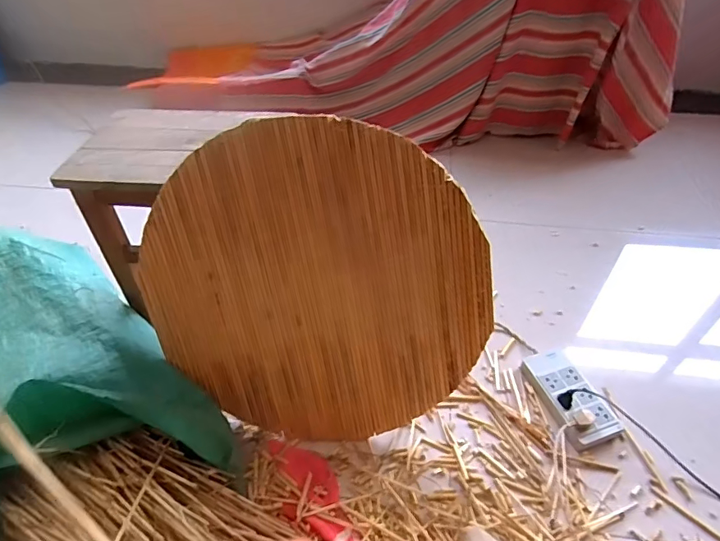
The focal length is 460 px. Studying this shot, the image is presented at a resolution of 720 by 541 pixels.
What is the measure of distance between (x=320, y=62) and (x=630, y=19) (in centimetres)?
97.4

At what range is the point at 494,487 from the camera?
81.3 cm

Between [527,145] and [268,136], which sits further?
[527,145]

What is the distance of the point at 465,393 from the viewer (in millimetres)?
951

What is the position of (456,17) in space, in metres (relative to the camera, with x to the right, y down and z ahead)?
(0.293, -0.770, 1.405)

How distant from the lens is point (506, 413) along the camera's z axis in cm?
91.4

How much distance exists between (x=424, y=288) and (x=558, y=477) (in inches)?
16.66

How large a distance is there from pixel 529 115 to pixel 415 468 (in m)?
1.243

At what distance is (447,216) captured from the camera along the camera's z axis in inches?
26.81

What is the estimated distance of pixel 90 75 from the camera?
7.124ft

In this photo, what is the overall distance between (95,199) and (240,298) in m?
0.302

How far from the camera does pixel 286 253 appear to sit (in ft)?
2.380

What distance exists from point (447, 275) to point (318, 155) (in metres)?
0.270

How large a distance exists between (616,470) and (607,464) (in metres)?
0.018

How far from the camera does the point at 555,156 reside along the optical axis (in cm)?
176.2

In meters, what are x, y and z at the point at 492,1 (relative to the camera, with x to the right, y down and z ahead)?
(0.387, -0.788, 1.350)

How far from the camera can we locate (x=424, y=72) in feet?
5.016

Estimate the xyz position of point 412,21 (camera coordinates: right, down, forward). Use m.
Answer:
(0.166, -0.787, 1.460)

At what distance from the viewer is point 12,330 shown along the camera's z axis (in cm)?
88.0

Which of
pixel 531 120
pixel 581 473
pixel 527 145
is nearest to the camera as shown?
pixel 581 473

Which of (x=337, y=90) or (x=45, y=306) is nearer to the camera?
(x=45, y=306)

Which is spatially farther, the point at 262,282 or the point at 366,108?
the point at 366,108

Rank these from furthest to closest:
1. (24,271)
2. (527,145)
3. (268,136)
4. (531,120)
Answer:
(527,145), (531,120), (24,271), (268,136)
